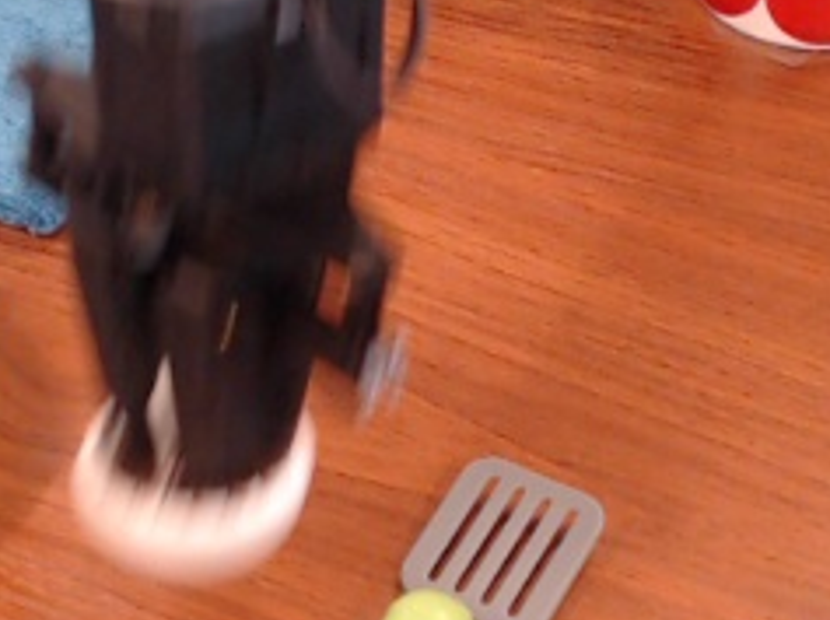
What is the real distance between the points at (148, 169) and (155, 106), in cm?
1.5
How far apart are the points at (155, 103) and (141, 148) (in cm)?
1.2
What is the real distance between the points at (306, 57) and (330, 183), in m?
0.023
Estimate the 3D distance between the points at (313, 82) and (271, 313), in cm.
4.2
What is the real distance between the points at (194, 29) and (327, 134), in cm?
4.3
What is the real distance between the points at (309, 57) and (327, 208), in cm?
2.8
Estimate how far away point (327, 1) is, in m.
0.371
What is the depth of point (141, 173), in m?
0.377
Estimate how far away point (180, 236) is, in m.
0.394
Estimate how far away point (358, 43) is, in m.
0.382
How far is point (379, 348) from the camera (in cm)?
36.6
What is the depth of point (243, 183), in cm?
37.4
